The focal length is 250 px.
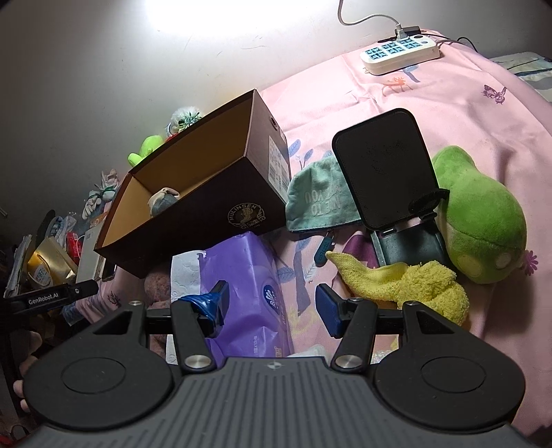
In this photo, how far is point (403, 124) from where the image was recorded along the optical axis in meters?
0.166

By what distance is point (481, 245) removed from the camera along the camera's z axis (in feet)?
0.437

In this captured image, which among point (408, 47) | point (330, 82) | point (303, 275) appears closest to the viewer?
point (303, 275)

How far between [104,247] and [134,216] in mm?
145

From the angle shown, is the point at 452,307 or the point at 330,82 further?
the point at 330,82

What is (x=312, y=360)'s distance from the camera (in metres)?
0.057

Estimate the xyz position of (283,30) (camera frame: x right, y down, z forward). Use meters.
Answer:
(0.021, -0.492, 0.520)

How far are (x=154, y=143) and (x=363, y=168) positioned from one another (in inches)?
27.53

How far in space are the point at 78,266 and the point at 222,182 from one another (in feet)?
2.447

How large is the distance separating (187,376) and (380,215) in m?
0.183

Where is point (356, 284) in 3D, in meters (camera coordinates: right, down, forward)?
(0.068, 0.050, 0.202)

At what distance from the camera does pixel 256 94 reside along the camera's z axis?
367mm

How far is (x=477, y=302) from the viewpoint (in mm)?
156

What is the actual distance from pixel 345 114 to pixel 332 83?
0.490 ft

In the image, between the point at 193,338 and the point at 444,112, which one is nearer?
the point at 193,338

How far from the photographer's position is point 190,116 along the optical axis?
0.644 m

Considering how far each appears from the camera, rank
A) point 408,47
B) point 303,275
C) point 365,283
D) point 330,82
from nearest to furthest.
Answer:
point 365,283
point 303,275
point 408,47
point 330,82

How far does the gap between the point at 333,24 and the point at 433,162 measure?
541mm

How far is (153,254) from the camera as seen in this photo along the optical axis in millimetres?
352

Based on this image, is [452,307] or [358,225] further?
[358,225]

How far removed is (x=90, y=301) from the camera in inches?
21.79

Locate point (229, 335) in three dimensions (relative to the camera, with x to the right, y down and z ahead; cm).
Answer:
(-3.8, 9.3, 19.8)

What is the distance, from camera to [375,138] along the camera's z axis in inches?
6.93
